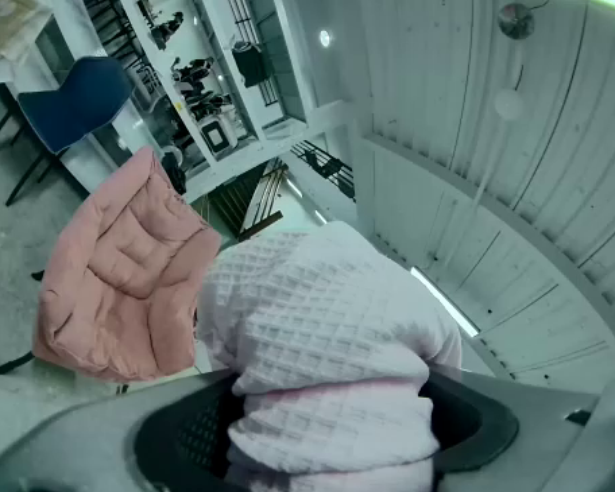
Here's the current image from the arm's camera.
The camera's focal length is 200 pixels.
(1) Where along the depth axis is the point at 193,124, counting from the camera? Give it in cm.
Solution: Roughly 120.1 cm.
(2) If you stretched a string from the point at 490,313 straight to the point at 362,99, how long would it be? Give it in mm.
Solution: Roughly 2974 mm.
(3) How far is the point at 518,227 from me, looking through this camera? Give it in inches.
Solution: Roughly 43.3 in.
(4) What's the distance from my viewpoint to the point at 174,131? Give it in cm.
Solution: Roughly 335.9 cm.
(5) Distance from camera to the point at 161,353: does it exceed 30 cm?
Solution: Yep.
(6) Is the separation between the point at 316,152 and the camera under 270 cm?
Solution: Nope.
